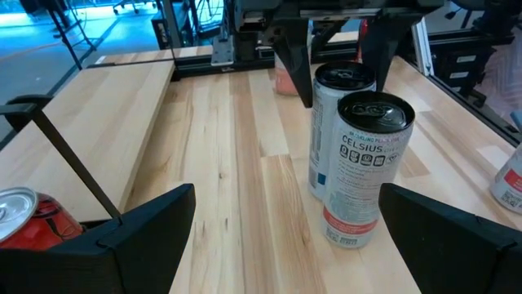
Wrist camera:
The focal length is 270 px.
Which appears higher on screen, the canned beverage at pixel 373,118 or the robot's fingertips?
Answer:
The canned beverage at pixel 373,118 is higher in the picture.
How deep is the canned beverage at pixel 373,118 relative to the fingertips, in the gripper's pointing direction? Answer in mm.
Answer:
Looking down the gripper's axis, the fingertips are behind the canned beverage at pixel 373,118 by 98 mm.
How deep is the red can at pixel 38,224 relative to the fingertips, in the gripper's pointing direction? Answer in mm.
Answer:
Looking down the gripper's axis, the fingertips are behind the red can at pixel 38,224 by 56 mm.
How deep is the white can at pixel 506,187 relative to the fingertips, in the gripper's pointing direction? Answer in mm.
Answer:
Looking down the gripper's axis, the fingertips are behind the white can at pixel 506,187 by 187 mm.
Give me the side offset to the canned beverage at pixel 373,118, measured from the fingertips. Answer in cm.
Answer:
The left/right displacement of the canned beverage at pixel 373,118 relative to the tool tip is 7.3 cm to the right.
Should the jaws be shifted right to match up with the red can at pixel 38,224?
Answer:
No.
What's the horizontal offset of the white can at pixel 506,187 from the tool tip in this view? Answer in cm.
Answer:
Laterally, the white can at pixel 506,187 lies away from the gripper tips by 28.4 cm to the right.
